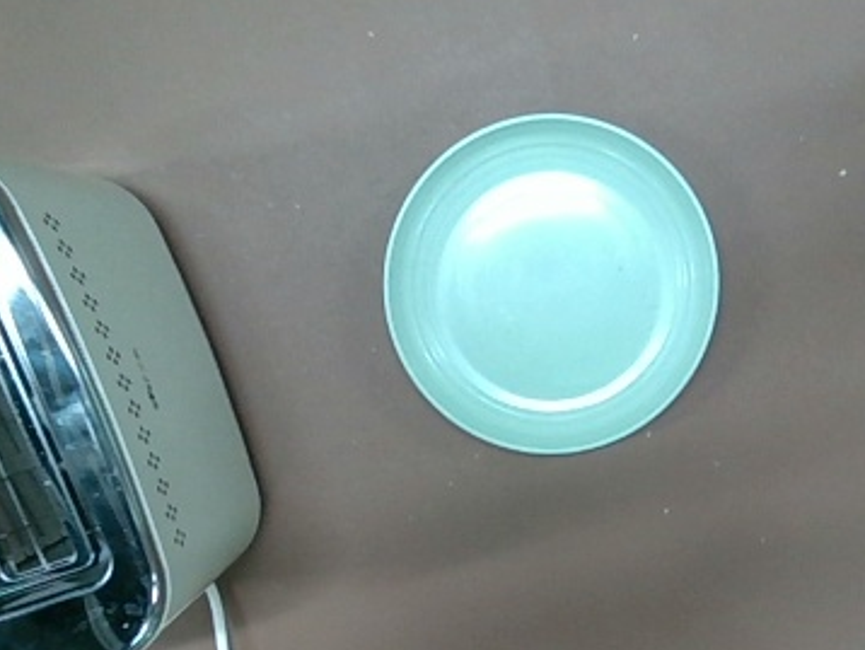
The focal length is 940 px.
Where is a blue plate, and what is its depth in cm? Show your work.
Location: (549, 257)
Opposite edges: (432, 403), (671, 164)
Size in pixels = √((671 - 432)² + (403 - 164)²) = 338 px
True size ≈ 20.0 cm
Distance from the camera = focal length × true size / size in pixels = 940 × 20.0 / 338 = 55.6 cm
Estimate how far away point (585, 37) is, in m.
0.55
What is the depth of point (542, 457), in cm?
60.1
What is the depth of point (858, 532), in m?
0.61
